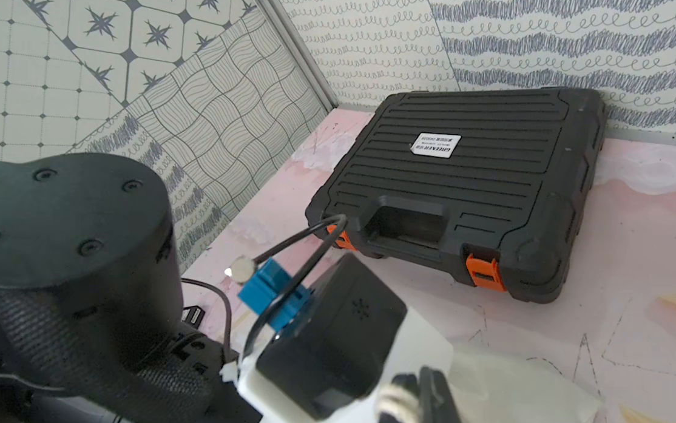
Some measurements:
depth of the black case located at (467, 185) (meters) = 0.48
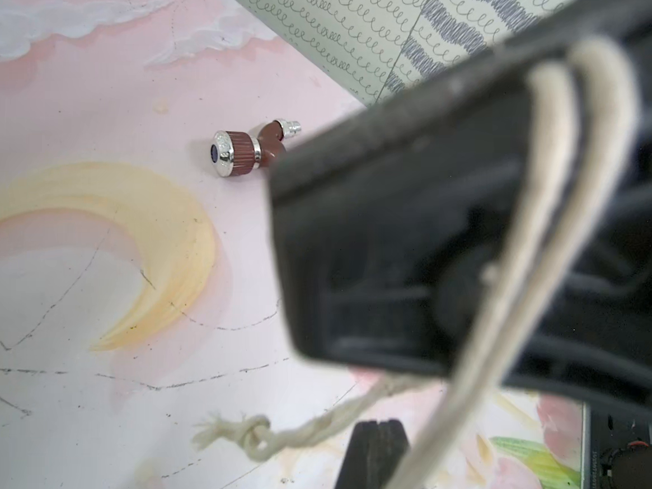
depth of the spot at (98, 13) (meters) = 0.43
